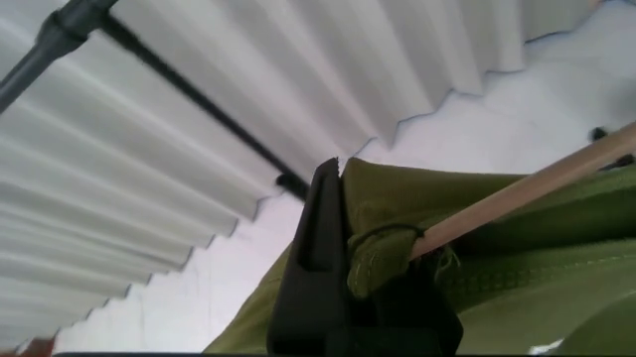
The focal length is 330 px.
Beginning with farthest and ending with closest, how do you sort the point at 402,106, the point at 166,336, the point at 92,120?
the point at 166,336 > the point at 402,106 > the point at 92,120

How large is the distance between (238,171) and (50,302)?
1.425 m

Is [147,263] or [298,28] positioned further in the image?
[147,263]

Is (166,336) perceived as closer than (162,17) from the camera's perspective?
No

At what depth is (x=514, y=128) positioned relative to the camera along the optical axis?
1168mm

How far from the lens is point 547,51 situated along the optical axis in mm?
1241

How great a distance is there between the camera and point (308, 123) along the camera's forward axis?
131.0cm

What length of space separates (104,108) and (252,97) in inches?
19.51

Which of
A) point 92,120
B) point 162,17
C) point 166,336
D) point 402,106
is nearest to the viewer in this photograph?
point 162,17

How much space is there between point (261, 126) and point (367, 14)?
0.551 metres

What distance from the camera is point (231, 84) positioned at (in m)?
1.114

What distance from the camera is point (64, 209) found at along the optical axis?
1.294 metres

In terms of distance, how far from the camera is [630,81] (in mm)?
1039

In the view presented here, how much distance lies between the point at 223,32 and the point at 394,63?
23.66 inches

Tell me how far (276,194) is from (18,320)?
1734 mm

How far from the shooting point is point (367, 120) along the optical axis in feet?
4.285

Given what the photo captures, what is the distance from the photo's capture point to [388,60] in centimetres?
116.4

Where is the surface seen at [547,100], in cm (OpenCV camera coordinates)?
(83.7, -29.0, 115.5)

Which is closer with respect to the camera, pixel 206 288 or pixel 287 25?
pixel 287 25

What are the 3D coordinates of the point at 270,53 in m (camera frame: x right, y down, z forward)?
(-0.150, -0.416, 1.045)

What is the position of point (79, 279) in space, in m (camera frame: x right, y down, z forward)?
(-1.270, 0.532, 1.696)

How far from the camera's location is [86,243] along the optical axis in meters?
1.434

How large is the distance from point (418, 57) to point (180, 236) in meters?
1.382
